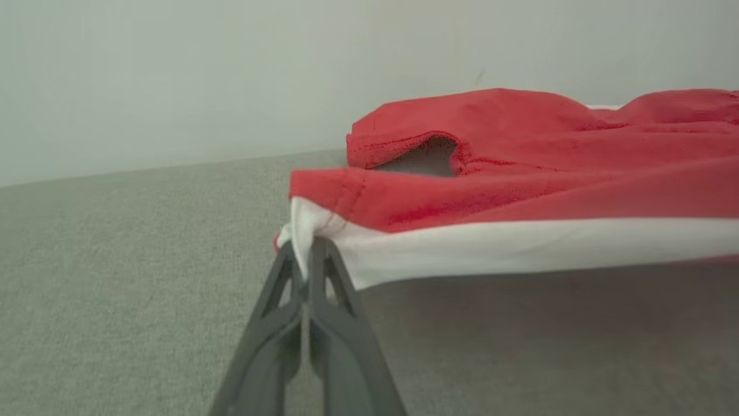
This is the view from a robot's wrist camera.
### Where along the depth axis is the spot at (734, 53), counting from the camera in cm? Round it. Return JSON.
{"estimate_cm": 58}

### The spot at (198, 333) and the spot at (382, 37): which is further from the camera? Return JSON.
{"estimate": "spot at (382, 37)"}

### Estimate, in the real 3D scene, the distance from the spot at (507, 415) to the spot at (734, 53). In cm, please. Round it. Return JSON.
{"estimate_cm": 65}

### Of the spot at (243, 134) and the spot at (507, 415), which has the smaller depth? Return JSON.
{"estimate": "spot at (507, 415)"}

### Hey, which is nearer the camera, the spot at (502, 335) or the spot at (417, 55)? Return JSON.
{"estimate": "spot at (502, 335)"}

